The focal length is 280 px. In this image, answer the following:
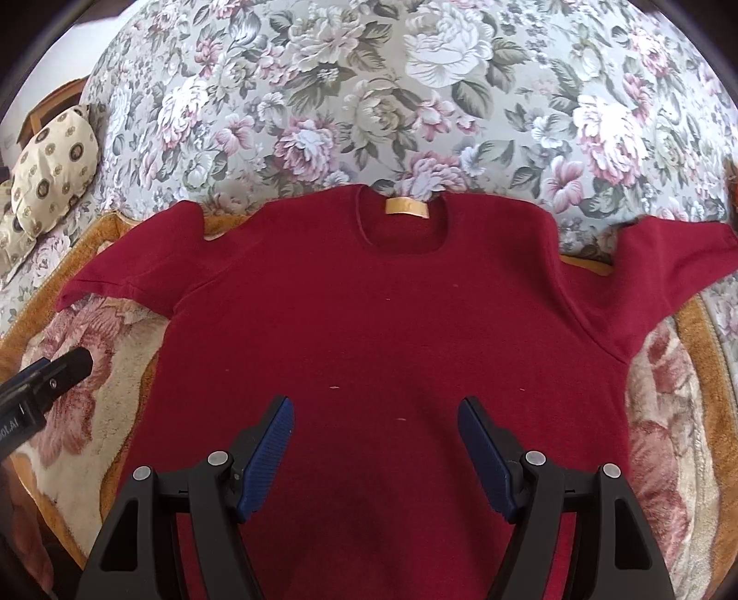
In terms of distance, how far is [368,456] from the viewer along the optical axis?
14.3 centimetres

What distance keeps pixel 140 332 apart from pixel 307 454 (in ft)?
0.71

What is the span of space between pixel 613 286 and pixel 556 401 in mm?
140

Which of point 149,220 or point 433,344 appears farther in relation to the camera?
point 149,220

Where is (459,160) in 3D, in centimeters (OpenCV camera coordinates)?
(9.3, -17.8, 25.5)

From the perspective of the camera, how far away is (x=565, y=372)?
16.3 cm

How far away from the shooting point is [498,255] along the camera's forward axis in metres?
0.24

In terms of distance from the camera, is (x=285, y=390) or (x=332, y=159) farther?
(x=332, y=159)

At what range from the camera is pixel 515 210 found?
24.1 centimetres

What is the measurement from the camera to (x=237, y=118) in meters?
0.27

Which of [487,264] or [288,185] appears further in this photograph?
[288,185]

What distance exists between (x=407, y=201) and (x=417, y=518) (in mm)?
282

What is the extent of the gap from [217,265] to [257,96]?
0.24 m

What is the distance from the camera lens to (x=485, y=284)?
0.742 feet

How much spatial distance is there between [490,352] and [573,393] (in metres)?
0.07

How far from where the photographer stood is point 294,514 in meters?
0.12

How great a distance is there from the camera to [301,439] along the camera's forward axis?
15.0 cm

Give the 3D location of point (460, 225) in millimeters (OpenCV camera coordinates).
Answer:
(91, -105, 270)

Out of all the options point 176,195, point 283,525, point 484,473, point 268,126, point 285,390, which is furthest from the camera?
point 176,195

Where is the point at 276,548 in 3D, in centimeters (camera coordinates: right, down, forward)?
(-4.9, 11.4, 10.8)

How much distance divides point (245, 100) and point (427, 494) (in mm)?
449

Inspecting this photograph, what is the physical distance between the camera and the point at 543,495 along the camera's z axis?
0.05 metres

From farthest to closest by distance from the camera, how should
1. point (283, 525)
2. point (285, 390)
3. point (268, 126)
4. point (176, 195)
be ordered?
point (176, 195), point (268, 126), point (285, 390), point (283, 525)
